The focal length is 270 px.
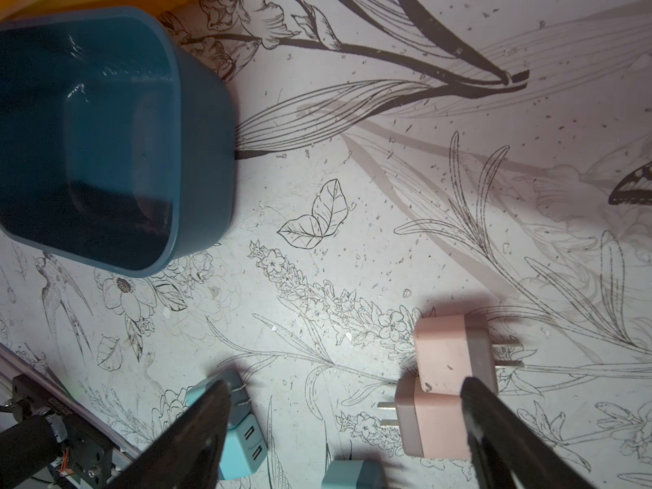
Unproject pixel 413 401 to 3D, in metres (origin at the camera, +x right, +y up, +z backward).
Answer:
(0.058, -0.096, -0.177)

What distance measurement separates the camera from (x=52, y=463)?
1.262 ft

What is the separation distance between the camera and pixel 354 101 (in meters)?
0.193

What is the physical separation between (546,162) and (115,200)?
1.207 ft

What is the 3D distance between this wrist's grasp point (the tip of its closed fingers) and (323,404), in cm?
16.1

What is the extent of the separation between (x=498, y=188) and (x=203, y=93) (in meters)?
0.200

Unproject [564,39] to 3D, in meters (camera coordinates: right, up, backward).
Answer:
(0.134, 0.107, -0.142)

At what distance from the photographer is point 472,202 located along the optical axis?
0.170m

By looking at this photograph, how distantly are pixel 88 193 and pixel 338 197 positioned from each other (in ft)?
0.913

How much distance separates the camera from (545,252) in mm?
157

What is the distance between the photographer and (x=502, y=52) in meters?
0.154

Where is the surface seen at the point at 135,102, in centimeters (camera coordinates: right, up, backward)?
(-17.6, 12.3, -26.8)

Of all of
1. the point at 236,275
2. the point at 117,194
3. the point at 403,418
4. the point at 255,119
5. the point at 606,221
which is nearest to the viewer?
the point at 606,221

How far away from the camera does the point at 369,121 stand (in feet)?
0.625

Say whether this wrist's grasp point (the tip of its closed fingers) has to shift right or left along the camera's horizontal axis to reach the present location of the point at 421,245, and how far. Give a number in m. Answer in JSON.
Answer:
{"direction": "right", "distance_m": 0.059}

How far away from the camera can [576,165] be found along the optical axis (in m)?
0.146

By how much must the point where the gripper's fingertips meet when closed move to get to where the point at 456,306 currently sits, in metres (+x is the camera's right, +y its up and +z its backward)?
(0.082, 0.010, -0.087)

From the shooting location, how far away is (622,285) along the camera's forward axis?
14.4 centimetres

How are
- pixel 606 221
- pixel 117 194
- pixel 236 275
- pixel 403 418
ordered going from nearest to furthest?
pixel 606 221 → pixel 403 418 → pixel 236 275 → pixel 117 194

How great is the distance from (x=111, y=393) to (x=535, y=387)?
44.6 cm

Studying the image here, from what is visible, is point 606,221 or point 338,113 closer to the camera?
point 606,221

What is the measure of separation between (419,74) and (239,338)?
249 mm

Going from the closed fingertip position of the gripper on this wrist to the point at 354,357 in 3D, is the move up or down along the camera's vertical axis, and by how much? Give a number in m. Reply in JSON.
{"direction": "down", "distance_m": 0.035}

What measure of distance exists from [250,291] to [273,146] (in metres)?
0.119

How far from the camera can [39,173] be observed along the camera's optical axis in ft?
0.965

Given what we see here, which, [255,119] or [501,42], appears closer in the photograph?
[501,42]

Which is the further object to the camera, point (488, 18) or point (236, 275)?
point (236, 275)
